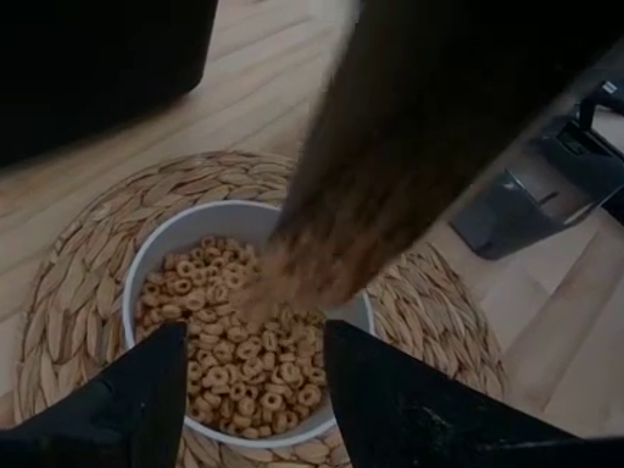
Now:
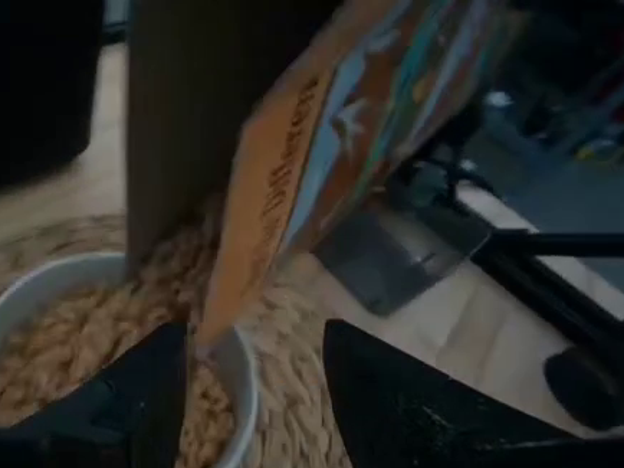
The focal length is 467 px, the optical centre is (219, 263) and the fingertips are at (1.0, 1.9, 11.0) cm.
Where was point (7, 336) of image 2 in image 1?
[148, 276]
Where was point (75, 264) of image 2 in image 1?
[200, 213]
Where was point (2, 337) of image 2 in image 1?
[144, 278]
